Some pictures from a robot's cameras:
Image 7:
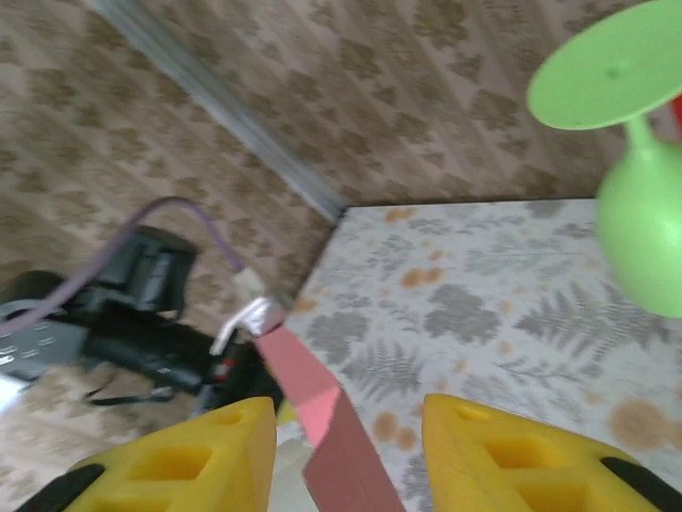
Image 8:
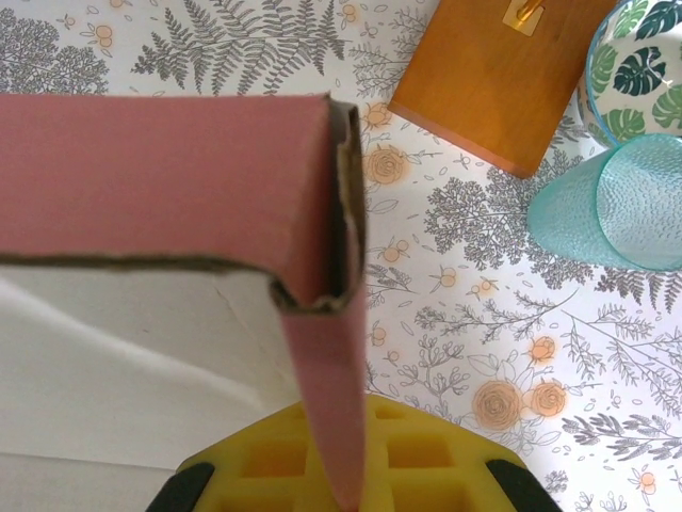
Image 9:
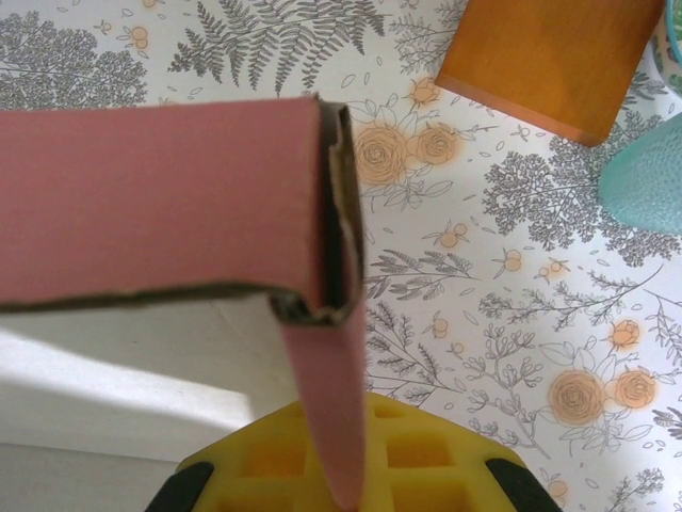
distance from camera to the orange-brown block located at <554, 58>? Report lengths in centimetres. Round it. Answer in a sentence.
The camera is 27 cm from the orange-brown block located at <554, 58>.
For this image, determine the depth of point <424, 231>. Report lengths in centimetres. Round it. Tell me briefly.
About 29 cm.
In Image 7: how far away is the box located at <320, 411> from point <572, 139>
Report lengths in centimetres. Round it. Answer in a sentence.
That's roughly 47 cm.
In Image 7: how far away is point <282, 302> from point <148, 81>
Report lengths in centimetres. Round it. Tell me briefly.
About 61 cm.
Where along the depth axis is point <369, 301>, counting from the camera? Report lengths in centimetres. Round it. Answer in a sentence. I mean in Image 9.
It's roughly 30 cm from the lens.
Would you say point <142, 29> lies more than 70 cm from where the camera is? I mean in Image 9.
no
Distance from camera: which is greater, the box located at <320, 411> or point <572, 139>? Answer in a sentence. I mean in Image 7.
Point <572, 139> is farther.
